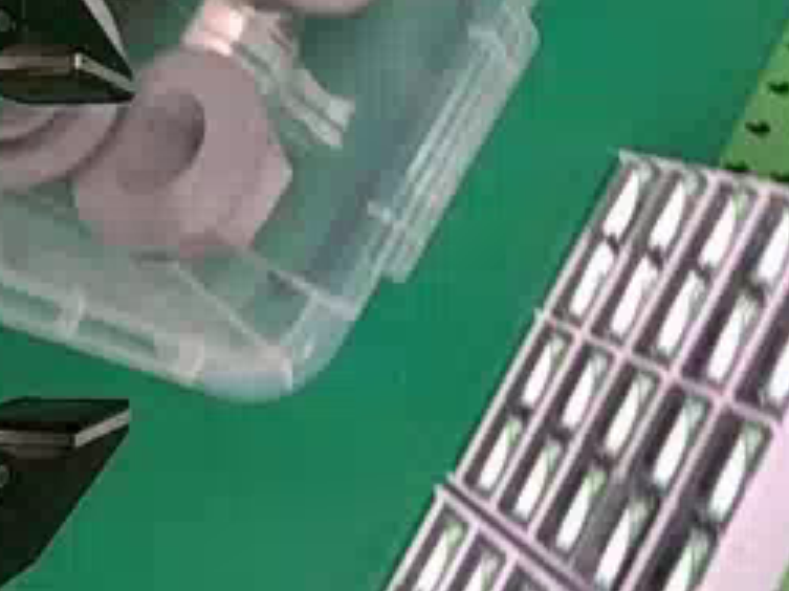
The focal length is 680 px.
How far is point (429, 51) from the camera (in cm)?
32.3
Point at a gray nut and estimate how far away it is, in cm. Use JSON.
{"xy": [183, 183], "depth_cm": 29.1}
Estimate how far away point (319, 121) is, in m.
0.359
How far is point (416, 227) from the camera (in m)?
0.306
